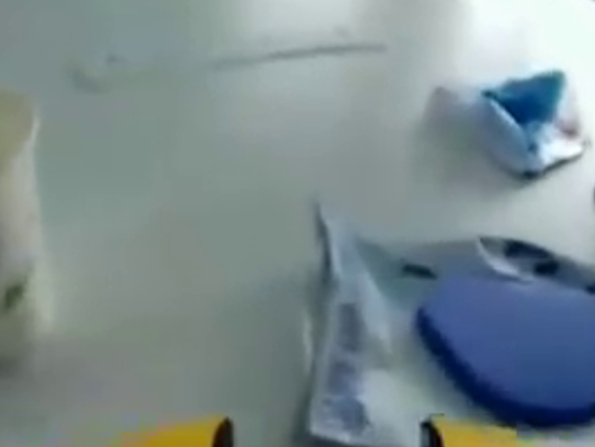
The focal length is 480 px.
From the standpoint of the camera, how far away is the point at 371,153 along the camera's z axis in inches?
11.24

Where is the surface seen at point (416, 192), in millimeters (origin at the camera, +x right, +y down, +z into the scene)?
(67, -18, 263)

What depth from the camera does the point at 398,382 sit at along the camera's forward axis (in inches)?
6.37

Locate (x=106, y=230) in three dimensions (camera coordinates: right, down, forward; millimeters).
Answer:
(-86, 3, 204)

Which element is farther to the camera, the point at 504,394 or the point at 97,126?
the point at 97,126

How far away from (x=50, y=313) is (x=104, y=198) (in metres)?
0.07

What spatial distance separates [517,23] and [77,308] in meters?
0.77

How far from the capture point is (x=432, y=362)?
17.1 cm

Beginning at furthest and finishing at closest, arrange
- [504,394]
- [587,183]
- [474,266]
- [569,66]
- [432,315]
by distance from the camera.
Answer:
1. [569,66]
2. [587,183]
3. [474,266]
4. [432,315]
5. [504,394]

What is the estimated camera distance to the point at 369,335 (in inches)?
6.74

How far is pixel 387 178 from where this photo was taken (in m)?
0.27

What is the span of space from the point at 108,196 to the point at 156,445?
0.508 ft

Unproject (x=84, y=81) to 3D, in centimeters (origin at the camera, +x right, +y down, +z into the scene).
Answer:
(-15.1, -9.9, 30.2)

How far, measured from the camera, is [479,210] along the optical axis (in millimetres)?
261

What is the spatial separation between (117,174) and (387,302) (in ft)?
0.49

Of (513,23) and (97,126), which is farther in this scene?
(513,23)

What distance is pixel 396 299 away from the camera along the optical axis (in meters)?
0.19

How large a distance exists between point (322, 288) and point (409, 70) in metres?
0.28

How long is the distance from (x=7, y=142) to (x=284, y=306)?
120mm

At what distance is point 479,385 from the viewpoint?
0.522 feet

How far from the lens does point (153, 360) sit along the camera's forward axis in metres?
0.16

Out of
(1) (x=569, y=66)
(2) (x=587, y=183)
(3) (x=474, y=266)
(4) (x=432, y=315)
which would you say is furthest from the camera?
(1) (x=569, y=66)
